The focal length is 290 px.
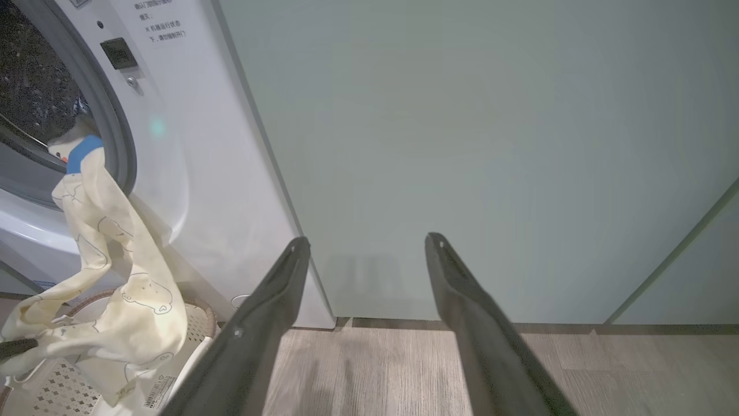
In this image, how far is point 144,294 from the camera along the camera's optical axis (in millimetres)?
364

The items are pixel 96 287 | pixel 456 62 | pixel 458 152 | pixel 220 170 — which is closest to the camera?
pixel 456 62

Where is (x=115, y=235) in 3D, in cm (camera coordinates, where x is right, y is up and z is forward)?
(-30.9, -3.4, 33.2)

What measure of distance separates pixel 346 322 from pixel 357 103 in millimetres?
431

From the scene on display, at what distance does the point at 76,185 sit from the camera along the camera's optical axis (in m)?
0.316

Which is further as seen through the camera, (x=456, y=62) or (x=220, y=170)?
(x=220, y=170)

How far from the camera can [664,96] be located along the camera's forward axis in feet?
0.618

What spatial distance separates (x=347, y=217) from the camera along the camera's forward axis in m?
0.294

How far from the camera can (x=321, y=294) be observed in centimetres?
41.7

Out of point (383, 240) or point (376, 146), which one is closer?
point (376, 146)

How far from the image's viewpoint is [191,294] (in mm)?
437

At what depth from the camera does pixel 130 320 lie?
1.129 feet

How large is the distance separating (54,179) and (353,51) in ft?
1.514

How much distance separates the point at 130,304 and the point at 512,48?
498 millimetres

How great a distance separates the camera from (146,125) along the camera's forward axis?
0.256 m

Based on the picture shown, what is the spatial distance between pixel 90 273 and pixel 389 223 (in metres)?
0.394

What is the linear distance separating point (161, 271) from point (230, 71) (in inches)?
11.35

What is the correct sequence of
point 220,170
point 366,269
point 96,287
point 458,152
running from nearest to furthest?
1. point 458,152
2. point 220,170
3. point 366,269
4. point 96,287

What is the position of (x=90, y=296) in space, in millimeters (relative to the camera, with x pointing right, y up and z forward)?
(-459, -148, 444)

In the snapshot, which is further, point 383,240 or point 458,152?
point 383,240

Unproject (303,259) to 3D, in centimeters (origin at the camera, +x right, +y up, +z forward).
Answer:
(-2.1, -1.7, 9.1)

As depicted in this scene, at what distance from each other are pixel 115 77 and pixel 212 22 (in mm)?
121

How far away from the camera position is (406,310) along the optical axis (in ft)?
1.393
